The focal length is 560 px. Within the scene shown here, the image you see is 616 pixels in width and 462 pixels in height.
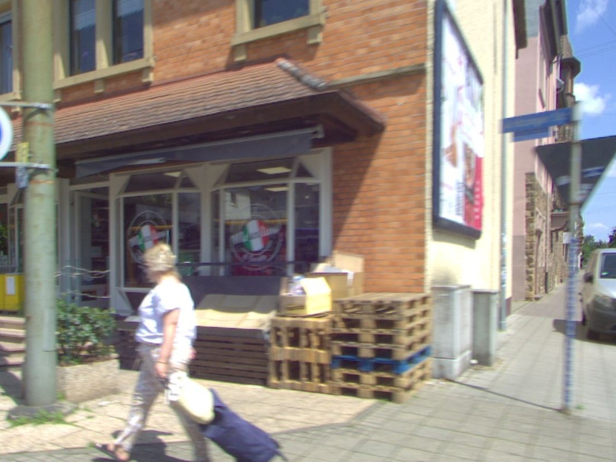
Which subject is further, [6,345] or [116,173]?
[116,173]

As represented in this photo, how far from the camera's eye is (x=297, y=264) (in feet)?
24.4

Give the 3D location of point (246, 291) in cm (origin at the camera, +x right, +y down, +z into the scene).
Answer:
(-84, 79, 744)

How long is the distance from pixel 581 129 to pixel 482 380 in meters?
3.05

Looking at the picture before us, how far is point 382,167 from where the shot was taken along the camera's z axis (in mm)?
7345

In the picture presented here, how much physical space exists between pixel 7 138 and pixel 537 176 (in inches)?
867

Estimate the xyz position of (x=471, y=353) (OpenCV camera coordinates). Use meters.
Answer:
(2.22, 1.63, 7.81)

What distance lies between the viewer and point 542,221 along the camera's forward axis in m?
26.8

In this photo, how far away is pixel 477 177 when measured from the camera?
33.0 ft

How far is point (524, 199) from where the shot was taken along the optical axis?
77.2 feet

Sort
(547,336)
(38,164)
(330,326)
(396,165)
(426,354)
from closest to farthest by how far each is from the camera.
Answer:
1. (38,164)
2. (330,326)
3. (426,354)
4. (396,165)
5. (547,336)

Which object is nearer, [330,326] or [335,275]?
[330,326]

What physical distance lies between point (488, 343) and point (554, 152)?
9.51 ft

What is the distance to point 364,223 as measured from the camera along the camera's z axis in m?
7.42

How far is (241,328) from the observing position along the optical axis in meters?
6.44

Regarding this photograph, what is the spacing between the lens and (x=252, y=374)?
23.1ft

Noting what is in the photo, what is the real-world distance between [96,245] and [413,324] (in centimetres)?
774

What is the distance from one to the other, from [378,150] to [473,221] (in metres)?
2.99

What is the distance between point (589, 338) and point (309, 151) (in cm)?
890

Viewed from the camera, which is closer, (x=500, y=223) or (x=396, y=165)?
(x=396, y=165)

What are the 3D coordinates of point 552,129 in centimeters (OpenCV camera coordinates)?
(244, -96, 604)

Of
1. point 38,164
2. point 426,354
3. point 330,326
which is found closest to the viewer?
point 38,164

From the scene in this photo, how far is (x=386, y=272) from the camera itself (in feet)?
23.8
